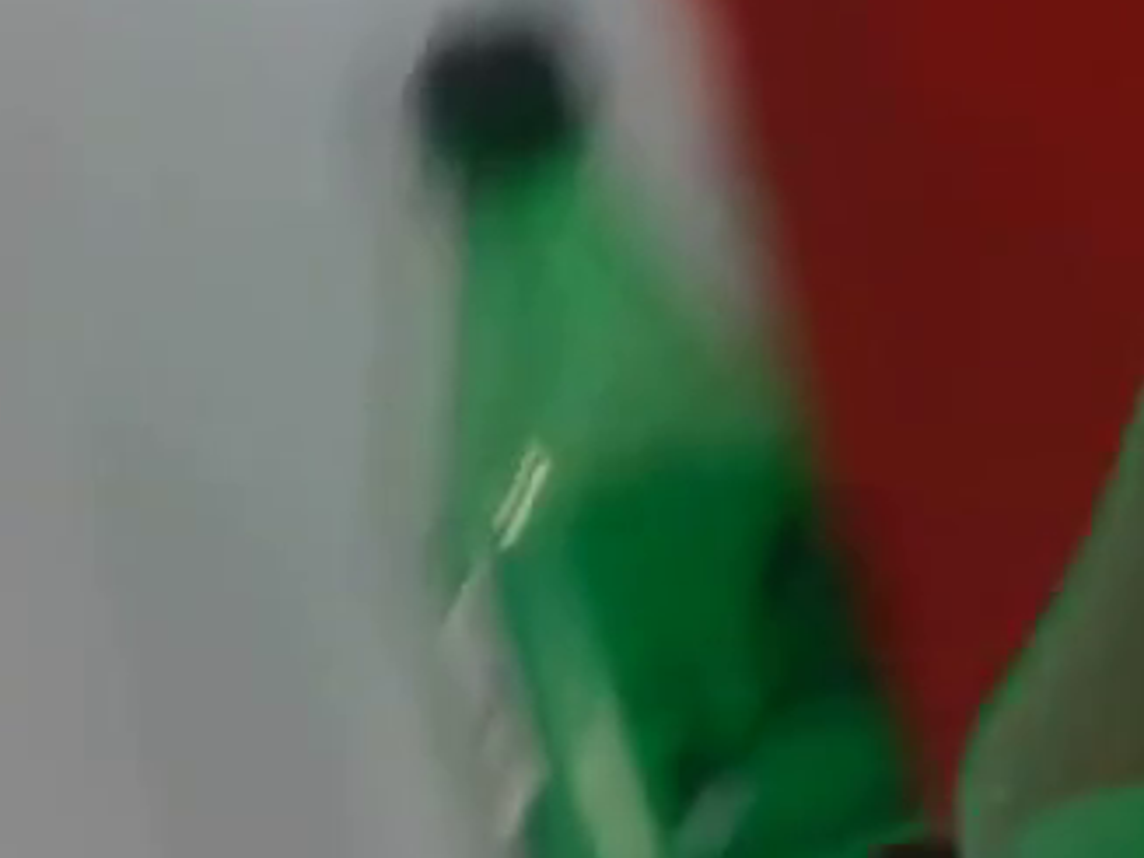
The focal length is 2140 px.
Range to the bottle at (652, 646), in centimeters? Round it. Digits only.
31
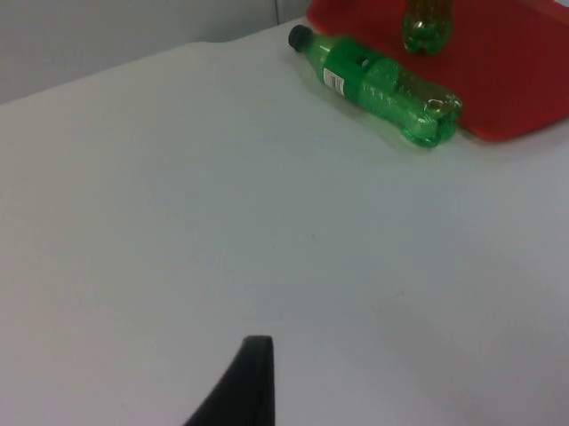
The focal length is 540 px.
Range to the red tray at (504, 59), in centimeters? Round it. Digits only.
66
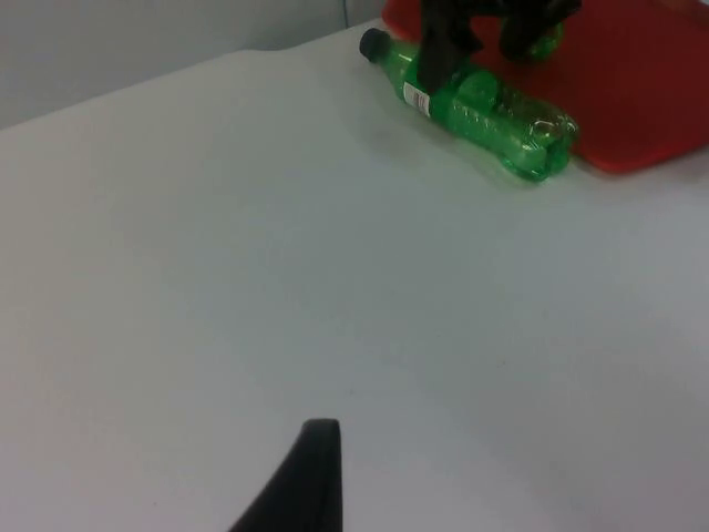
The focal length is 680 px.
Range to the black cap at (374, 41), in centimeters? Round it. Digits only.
66
